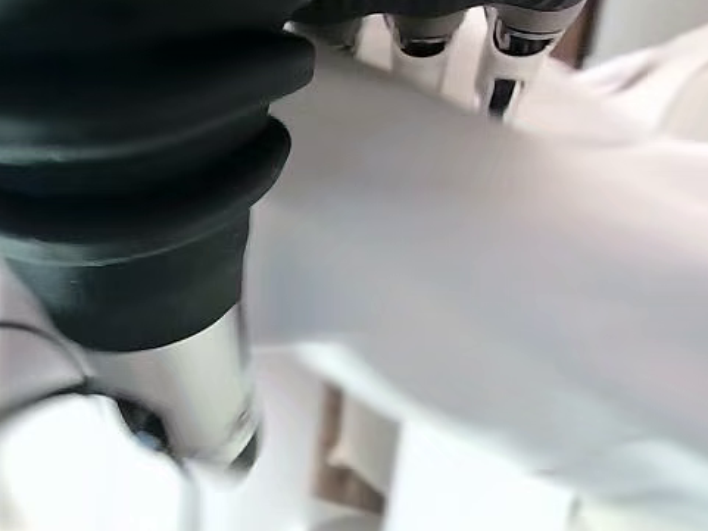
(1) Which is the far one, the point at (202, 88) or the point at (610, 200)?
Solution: point at (610, 200)
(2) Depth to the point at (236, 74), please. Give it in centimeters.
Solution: 5.4
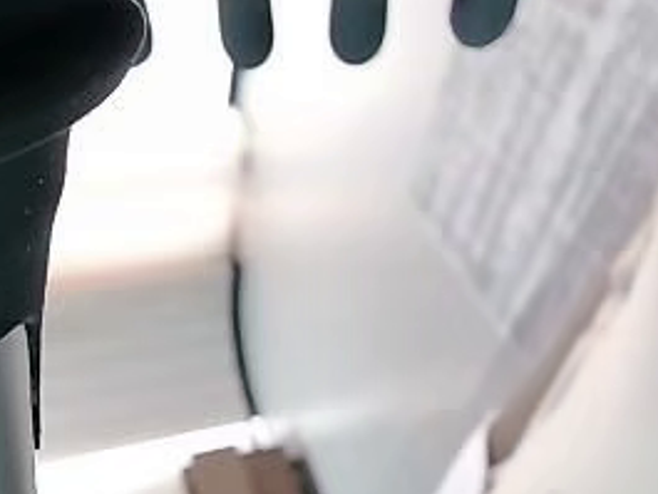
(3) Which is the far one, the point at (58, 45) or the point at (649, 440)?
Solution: point at (649, 440)
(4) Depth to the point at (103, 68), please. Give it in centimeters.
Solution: 6.2
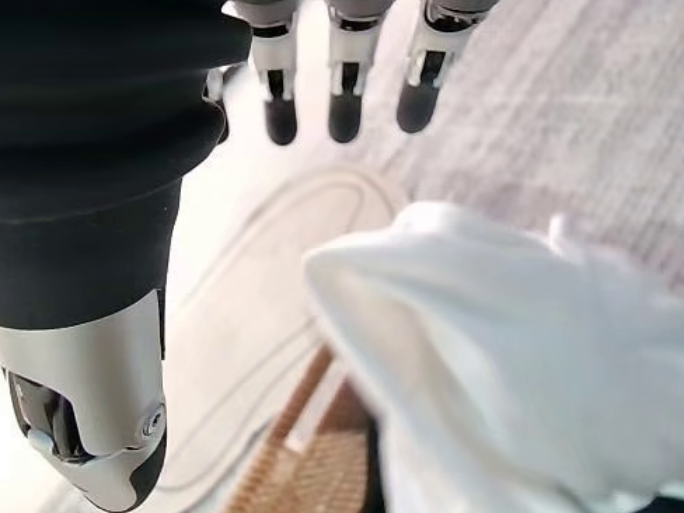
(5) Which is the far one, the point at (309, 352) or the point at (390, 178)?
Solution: point at (390, 178)
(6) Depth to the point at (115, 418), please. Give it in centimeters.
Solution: 7.2
